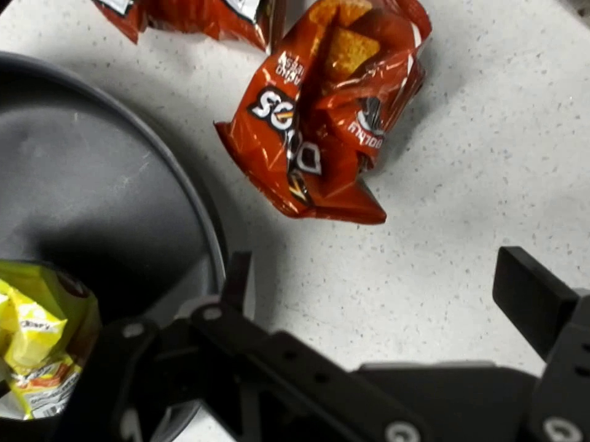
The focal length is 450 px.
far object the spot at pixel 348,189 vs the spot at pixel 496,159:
The spot at pixel 496,159
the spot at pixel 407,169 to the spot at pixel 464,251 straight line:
67 millimetres
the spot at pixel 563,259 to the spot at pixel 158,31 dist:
301 millimetres
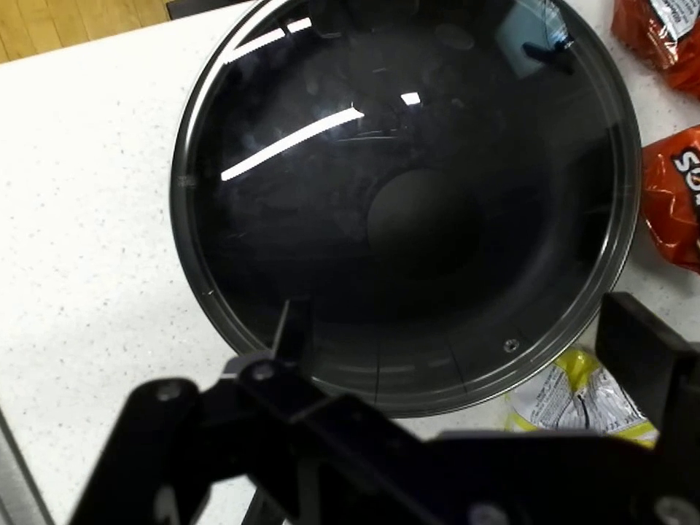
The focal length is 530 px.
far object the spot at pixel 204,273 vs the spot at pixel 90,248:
The spot at pixel 90,248
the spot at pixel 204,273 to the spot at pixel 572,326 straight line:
238 millimetres
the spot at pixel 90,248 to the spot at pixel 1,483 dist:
212 millimetres
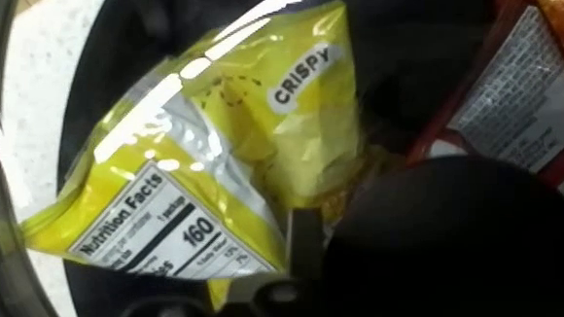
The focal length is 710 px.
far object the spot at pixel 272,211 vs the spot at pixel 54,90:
The spot at pixel 54,90
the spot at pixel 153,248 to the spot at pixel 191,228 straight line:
14 millimetres
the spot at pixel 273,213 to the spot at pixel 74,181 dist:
59 millimetres
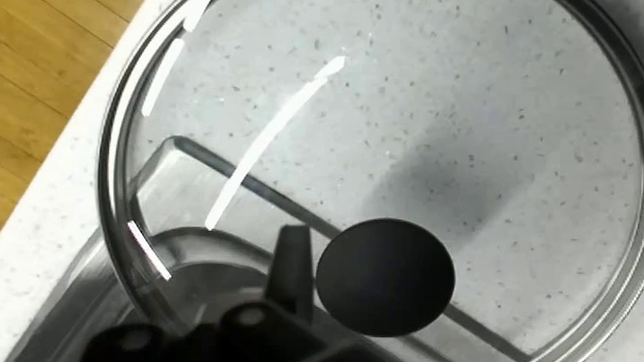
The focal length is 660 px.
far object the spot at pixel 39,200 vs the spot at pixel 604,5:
The spot at pixel 39,200
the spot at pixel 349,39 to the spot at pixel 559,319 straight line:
196 millimetres
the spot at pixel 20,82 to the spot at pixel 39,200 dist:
1017 millimetres
